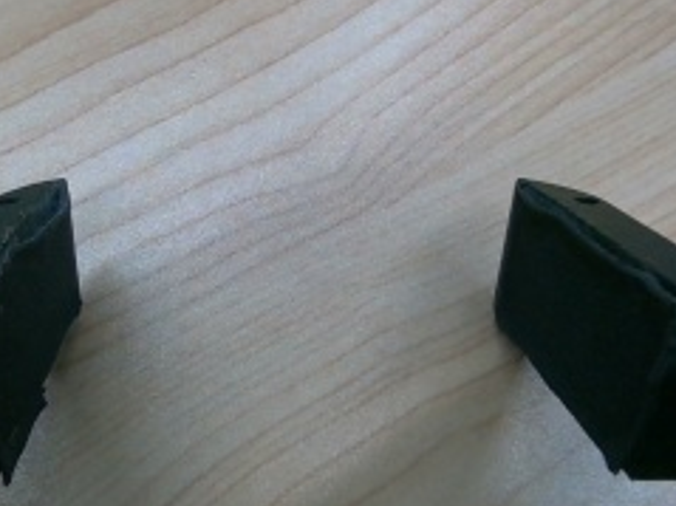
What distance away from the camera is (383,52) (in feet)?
0.425

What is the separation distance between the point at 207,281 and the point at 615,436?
6.3 centimetres

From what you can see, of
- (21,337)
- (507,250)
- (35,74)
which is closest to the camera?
(21,337)

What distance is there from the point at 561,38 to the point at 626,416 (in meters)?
0.091

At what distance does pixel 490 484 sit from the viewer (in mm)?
98

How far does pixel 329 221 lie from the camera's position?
11.2 cm

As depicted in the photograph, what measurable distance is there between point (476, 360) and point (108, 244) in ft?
0.215

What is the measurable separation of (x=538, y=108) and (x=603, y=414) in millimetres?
71

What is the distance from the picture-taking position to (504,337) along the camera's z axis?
4.25 inches

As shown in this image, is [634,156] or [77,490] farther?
[634,156]

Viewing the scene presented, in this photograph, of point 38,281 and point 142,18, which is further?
point 142,18

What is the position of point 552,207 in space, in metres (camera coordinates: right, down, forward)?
(0.027, -0.006, 0.084)

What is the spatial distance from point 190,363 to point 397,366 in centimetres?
3.4

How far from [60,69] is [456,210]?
8.3 centimetres

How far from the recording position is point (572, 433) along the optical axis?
0.103 m

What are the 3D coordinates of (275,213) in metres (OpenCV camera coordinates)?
(-0.012, -0.007, 0.111)

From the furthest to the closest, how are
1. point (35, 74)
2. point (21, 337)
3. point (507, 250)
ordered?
point (35, 74)
point (507, 250)
point (21, 337)

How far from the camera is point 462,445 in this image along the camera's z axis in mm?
100

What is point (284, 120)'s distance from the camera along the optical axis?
0.392 ft

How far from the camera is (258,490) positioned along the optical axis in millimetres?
92

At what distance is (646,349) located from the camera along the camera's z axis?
71 millimetres

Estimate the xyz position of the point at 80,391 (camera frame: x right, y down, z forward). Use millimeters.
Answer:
(-41, 22, 94)

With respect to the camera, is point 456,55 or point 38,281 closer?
point 38,281
